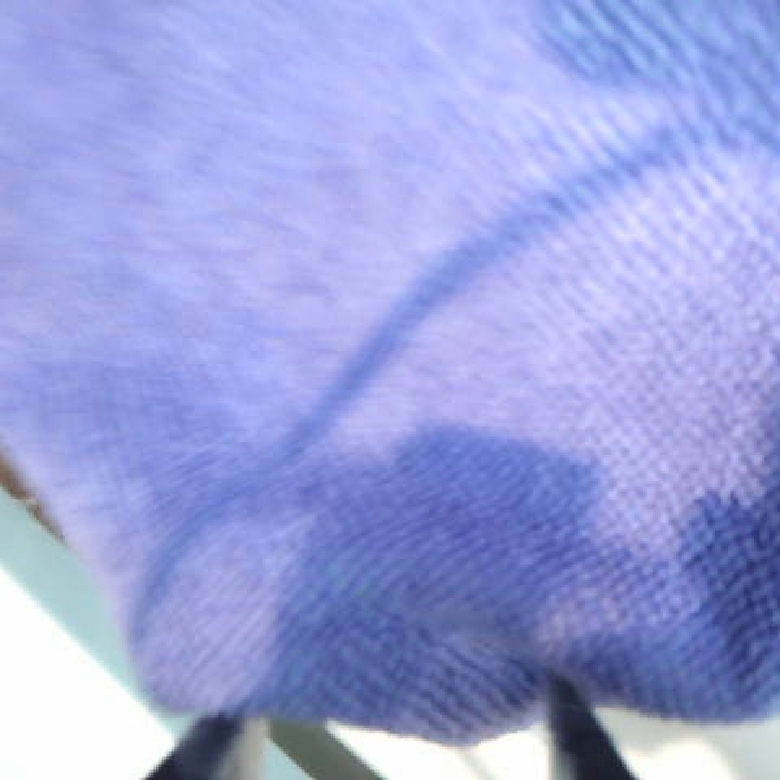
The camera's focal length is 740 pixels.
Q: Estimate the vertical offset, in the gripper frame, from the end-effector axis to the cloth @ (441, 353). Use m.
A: It's 0.035 meters up.
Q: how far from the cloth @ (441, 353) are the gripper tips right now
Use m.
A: My estimate: 0.042 meters.
